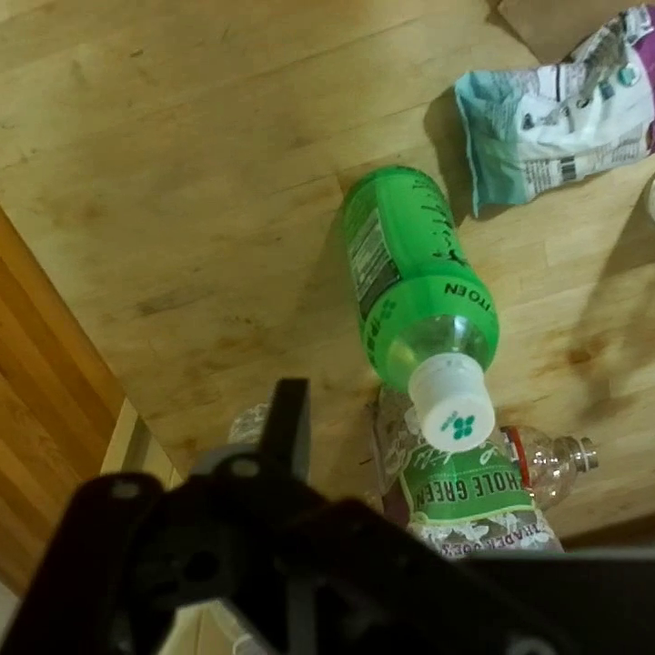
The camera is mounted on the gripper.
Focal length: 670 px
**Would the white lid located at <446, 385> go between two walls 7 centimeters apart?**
yep

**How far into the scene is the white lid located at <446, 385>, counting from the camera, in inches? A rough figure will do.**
10 inches

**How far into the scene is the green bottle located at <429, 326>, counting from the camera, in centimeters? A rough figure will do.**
29 centimeters

